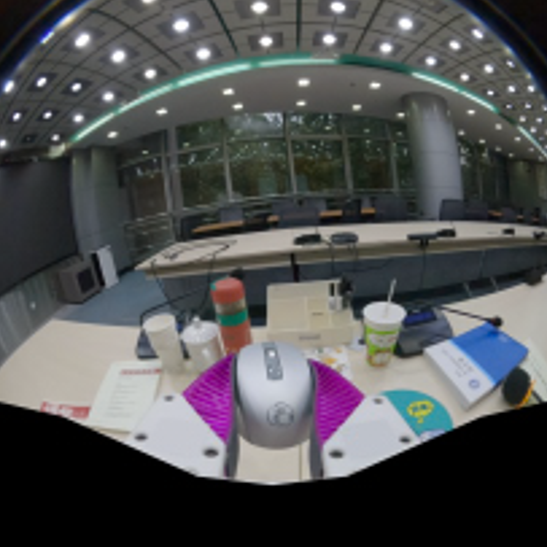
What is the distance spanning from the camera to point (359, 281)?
6.574 ft

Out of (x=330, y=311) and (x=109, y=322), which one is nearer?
(x=330, y=311)

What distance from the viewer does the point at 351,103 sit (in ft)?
11.985

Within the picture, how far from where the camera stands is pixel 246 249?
1.773 m

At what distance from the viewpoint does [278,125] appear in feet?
14.599

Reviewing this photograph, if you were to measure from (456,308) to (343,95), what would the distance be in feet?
14.499

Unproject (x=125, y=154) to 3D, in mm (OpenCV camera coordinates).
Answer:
(-3559, -2839, 4271)

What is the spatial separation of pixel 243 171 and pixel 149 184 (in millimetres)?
2212

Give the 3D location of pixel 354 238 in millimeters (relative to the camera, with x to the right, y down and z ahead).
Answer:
(567, -245, 1577)

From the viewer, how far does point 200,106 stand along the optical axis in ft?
11.130

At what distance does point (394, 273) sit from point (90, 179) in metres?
5.402

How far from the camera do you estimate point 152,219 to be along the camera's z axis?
485.9 centimetres

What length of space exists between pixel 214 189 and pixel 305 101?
2.737 metres

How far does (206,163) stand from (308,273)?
4.078 m

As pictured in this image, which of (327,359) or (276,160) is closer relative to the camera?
(327,359)

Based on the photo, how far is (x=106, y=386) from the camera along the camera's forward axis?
0.430 metres

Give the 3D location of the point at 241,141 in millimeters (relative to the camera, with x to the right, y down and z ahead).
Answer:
(-704, -2879, 4545)

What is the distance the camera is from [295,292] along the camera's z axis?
2.181ft

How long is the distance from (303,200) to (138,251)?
161.13 inches

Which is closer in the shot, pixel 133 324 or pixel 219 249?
pixel 219 249

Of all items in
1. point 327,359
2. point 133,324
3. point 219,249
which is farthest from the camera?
point 133,324

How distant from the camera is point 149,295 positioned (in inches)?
122.36

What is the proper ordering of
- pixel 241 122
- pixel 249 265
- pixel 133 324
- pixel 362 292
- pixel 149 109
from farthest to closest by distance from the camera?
1. pixel 241 122
2. pixel 149 109
3. pixel 133 324
4. pixel 362 292
5. pixel 249 265
